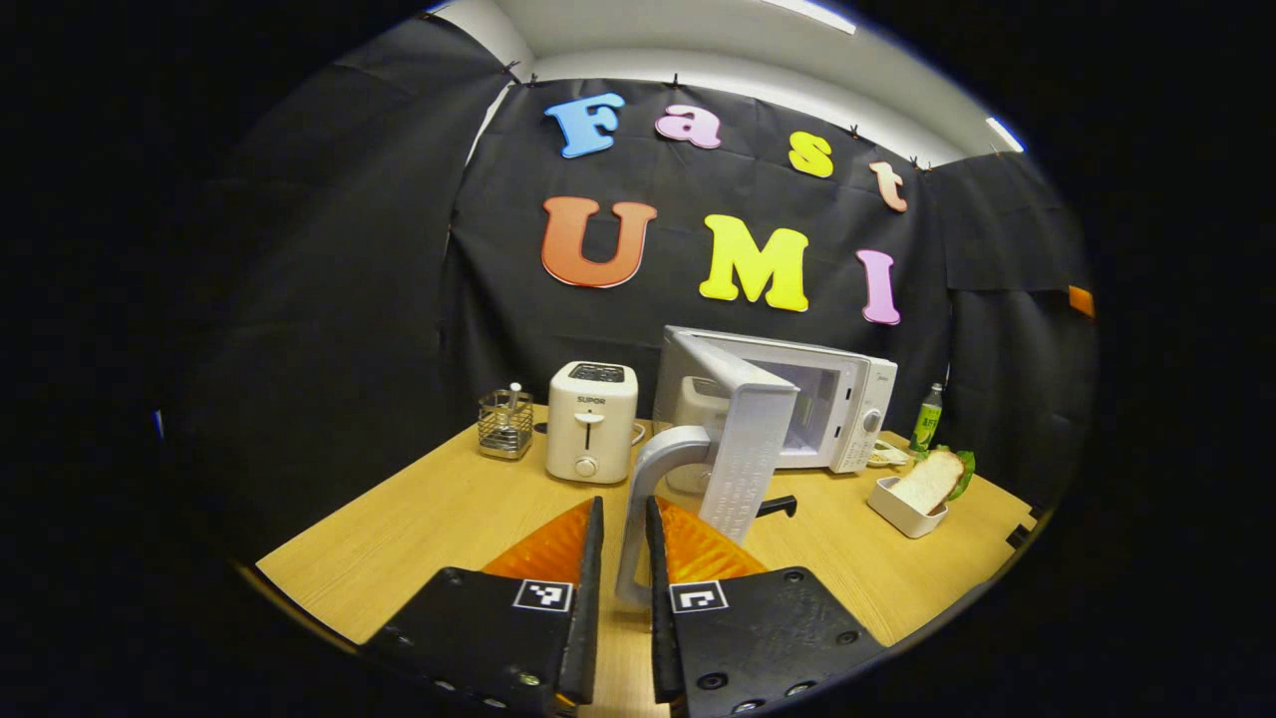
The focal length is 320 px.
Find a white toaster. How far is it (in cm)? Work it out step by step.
Pixel: (591, 387)
Edges: (548, 418), (633, 426)
Size in the image = √((633 - 548)² + (426 - 418)²) = 85 px
Physical size ≈ 11.1 cm
Depth = focal length · physical size / size in the image = 320 · 11.1 / 85 = 41.8 cm
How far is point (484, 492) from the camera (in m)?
0.336
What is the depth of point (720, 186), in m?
0.795
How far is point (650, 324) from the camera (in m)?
0.817
